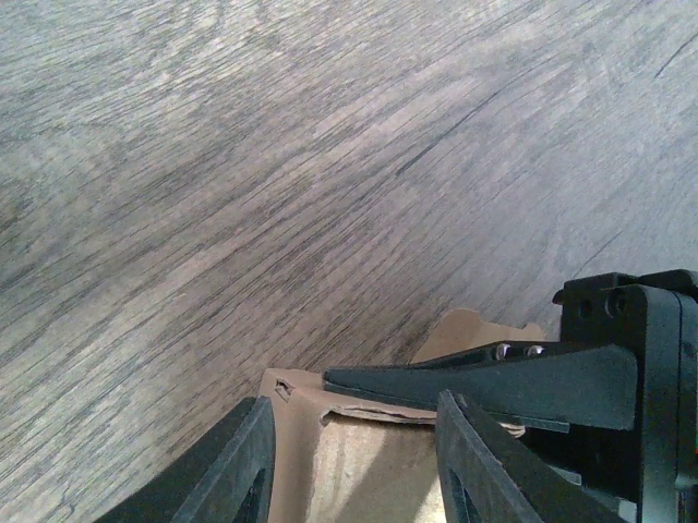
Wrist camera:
From the viewpoint of this photo, the surface at x=293, y=60 is 17.8cm away.
The surface at x=480, y=75 sits 21.1cm from the camera.
The z-distance from the camera to the surface at x=464, y=110 is 20.7cm.
The depth of the surface at x=414, y=179 is 19.7cm.
The distance from the camera to the surface at x=323, y=208 is 18.1cm.
The z-distance from the camera to the surface at x=191, y=397 is 16.0cm.
The surface at x=576, y=391 lies at roughly 10.2cm from the camera.
